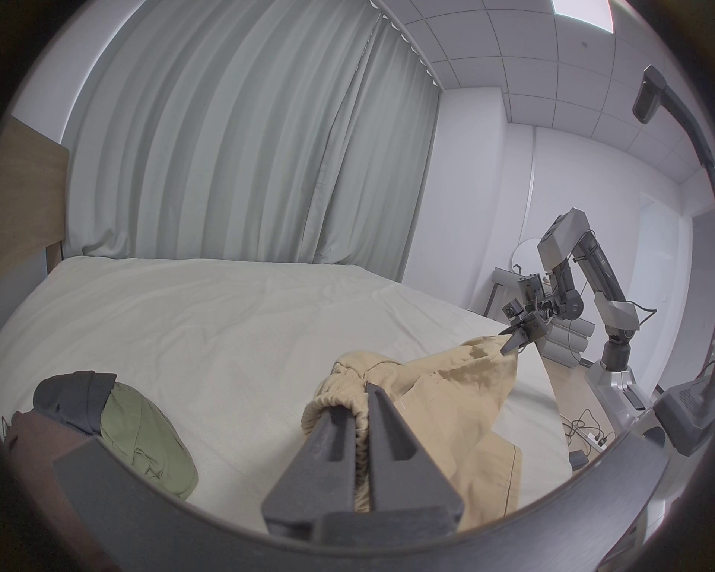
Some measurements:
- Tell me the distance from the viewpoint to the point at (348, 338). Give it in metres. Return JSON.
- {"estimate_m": 0.485}
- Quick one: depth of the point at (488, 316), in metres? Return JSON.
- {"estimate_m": 2.185}
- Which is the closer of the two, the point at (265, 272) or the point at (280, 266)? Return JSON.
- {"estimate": "point at (265, 272)"}
